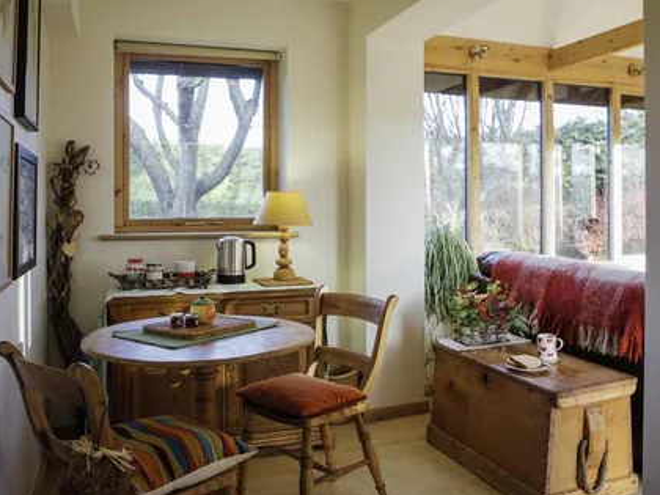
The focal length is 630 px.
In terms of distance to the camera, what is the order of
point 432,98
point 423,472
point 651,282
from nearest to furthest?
point 651,282 → point 423,472 → point 432,98

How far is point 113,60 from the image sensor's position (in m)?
3.64

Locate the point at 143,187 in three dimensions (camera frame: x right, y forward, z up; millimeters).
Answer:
(-1093, 3800, 351)

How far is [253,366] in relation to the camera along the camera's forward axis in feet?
10.7

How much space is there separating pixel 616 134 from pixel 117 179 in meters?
3.82

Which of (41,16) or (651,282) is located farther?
(41,16)

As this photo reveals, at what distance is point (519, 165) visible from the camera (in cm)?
469

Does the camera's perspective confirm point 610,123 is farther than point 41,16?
Yes

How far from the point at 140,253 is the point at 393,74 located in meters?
1.79

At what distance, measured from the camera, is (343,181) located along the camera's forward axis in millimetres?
3951

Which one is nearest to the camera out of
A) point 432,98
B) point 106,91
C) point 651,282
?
point 651,282

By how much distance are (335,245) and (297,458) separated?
1730mm

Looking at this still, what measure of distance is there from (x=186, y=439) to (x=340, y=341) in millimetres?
2019

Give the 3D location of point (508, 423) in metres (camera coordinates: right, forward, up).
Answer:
(0.77, 2.67, -0.76)

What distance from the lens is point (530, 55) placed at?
4617 mm

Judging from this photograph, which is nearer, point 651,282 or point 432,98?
point 651,282

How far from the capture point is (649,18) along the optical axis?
154cm

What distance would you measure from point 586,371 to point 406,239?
1.40 m

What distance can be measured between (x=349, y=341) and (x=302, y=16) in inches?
79.2

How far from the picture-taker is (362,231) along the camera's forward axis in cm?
373

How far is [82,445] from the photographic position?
1606 millimetres

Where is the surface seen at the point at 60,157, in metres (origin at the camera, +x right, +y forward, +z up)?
(-1.44, 3.48, 0.48)

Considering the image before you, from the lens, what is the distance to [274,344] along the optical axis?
7.32 feet
